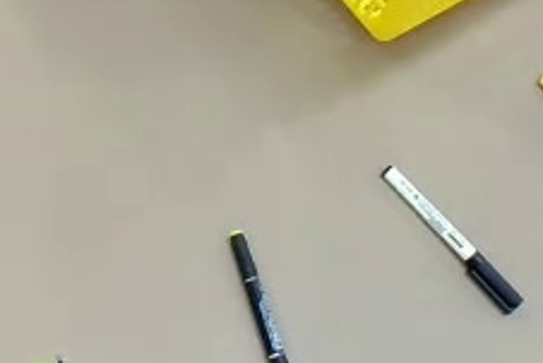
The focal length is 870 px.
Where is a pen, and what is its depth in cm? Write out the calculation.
Pixel: (479, 268)
Edges: (388, 166), (514, 308)
Size in the image = √((514 - 388)² + (308 - 166)²) = 190 px
True size ≈ 13.7 cm
Distance = focal length × true size / size in the image = 870 × 13.7 / 190 = 62.7 cm
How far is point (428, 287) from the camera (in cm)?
58.7
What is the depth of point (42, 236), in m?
0.534
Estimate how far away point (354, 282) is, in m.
0.574
